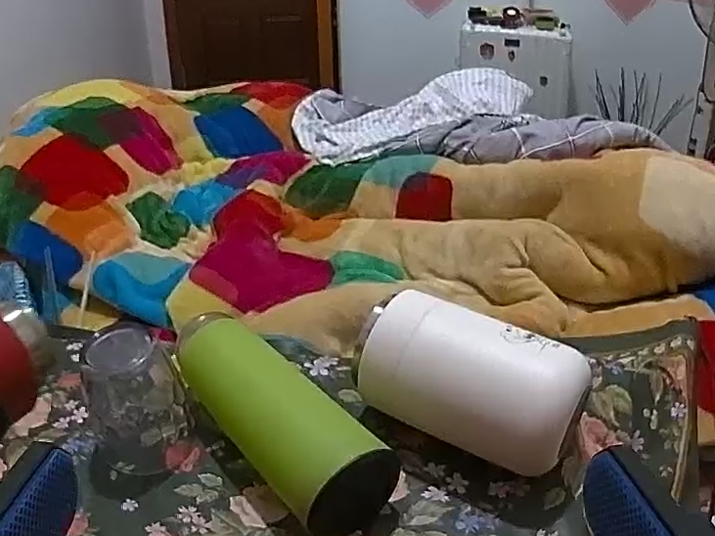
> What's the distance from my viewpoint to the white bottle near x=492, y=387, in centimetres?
The depth is 33.0 cm.
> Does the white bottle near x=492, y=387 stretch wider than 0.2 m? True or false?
false
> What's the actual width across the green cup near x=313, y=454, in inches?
Close to 2.3 in.
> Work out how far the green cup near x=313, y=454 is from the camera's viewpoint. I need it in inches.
12.4 in or so.
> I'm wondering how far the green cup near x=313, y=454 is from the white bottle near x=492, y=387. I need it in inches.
It's about 4.2 in.
